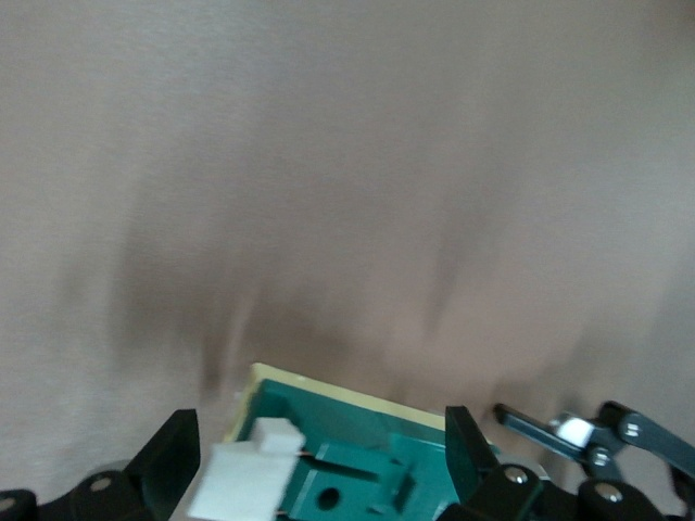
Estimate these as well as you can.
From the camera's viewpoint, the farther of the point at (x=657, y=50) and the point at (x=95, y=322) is the point at (x=657, y=50).
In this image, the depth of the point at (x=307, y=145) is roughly 16 cm.
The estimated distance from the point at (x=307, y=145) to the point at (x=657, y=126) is 19 cm.
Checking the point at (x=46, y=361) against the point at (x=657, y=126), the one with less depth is the point at (x=46, y=361).
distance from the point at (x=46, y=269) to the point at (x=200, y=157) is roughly 6 cm
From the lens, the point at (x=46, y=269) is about 14 cm away.
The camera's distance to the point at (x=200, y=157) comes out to 15 cm.
